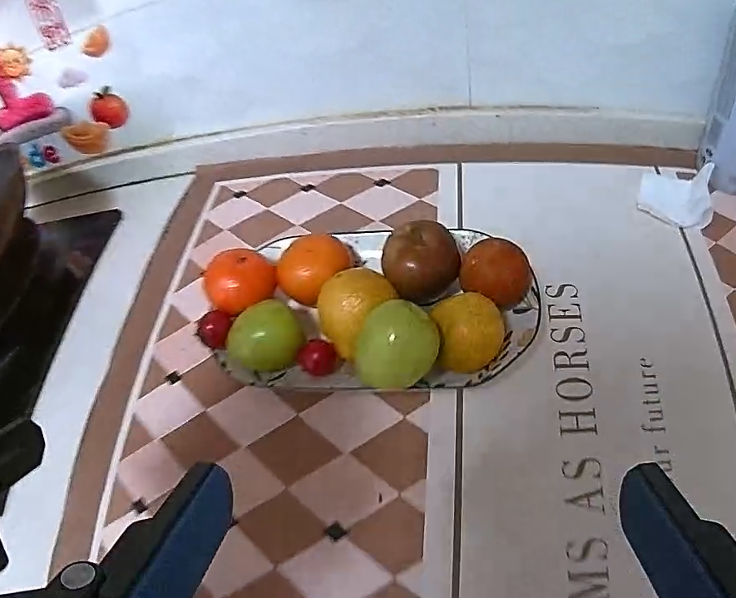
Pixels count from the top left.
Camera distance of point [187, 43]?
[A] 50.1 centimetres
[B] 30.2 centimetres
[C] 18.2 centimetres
[A] 50.1 centimetres
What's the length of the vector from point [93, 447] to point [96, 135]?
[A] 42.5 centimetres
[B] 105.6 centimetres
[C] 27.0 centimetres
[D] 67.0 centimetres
[A] 42.5 centimetres
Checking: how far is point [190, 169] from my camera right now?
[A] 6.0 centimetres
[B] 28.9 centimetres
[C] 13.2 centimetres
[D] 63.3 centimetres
[D] 63.3 centimetres
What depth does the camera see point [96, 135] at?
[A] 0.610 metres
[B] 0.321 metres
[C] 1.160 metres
[A] 0.610 metres
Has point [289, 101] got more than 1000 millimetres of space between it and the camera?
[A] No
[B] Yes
[A] No
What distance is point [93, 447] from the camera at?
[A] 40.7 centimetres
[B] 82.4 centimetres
[A] 40.7 centimetres
